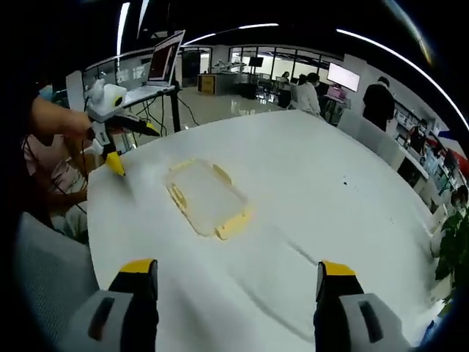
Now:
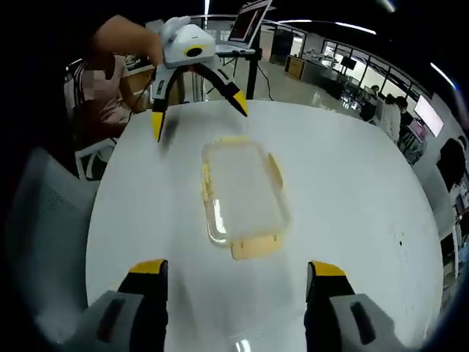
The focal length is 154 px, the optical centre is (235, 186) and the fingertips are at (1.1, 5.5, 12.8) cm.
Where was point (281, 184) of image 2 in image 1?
[230, 181]
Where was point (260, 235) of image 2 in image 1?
[231, 217]
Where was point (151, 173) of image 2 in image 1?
[129, 211]
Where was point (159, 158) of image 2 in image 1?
[129, 198]
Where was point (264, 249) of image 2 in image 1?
[239, 224]
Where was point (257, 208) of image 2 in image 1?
[221, 201]
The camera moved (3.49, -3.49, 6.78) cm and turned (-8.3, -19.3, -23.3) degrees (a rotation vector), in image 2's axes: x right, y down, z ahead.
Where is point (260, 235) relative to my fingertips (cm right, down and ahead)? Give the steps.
Match in image 1: (231, 217)
Lens distortion: small
With the camera's turn undone = (231, 217) rotated by (8.3, 19.3, 23.3) degrees = (275, 202)
Parallax in y = 202 − 235 = -33 px
Pixels from centre = 202 − 186 = 16 px
Depth = (focal length × move down − pixels from centre × move ahead) / parallax = (154 × (-3.49) − 16 × 6.78) / (-33) = (-537.46 − 108.48) / (-33) = -645.94 / (-33) = 19.6 cm
Right of the camera ≈ 3.3 cm
Down from the camera ≈ 6.5 cm
Offset = (right, down, depth) − fingertips = (3.3, 6.5, 19.6) − (1.1, 5.5, 12.8) = (2.2, 1.0, 6.8) cm
Is that point where the fingertips would close? no
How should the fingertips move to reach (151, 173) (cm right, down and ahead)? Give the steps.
Match in image 1: (129, 211)
Lens distortion: too large to triangulate
Depth ≈ 22.9 cm
Right of the camera ≈ -14.0 cm
Down from the camera ≈ -2.2 cm
Offset = (right, down, depth) − fingertips = (-14.0, -2.2, 22.9) − (1.1, 5.5, 12.8) = (-15.1, -7.7, 10.1) cm
Is that point where the fingertips would close? no
